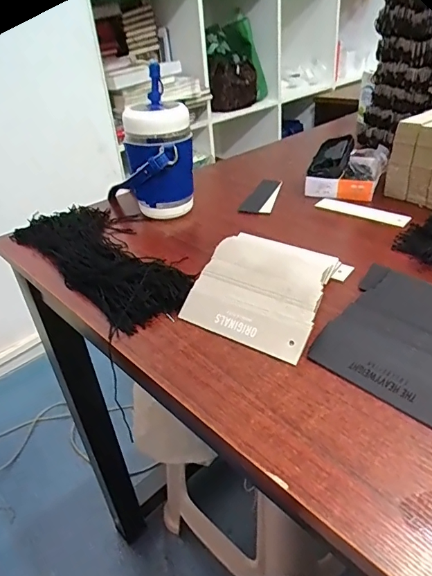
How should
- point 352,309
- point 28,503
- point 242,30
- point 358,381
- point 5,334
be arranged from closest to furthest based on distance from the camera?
point 358,381
point 352,309
point 28,503
point 5,334
point 242,30

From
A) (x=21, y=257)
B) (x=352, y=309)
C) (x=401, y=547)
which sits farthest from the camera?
(x=21, y=257)

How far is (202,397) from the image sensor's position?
1.102ft

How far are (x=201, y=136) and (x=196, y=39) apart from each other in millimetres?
361

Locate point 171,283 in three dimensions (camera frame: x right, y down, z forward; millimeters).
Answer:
(-45, -5, 437)

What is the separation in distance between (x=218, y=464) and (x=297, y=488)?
860 millimetres

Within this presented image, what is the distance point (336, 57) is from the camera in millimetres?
2429

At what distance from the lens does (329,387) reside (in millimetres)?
337

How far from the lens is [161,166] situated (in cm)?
55.1

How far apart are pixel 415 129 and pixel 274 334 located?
0.389 metres

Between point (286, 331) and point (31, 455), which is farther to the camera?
point (31, 455)

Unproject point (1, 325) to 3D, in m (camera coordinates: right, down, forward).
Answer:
(-0.666, 0.117, 1.343)

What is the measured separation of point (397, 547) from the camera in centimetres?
23.6

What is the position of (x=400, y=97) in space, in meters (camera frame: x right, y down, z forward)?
(0.325, -0.336, 0.764)

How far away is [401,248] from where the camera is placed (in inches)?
19.97

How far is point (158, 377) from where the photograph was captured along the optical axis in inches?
13.91

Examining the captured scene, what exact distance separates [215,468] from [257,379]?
31.99 inches

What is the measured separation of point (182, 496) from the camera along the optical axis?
2.967ft

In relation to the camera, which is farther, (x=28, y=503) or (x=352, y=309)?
(x=28, y=503)

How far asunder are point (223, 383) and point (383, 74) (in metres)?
0.687

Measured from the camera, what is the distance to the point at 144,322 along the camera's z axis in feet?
1.390

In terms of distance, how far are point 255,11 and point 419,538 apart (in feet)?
7.065

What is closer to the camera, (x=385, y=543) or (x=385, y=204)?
(x=385, y=543)
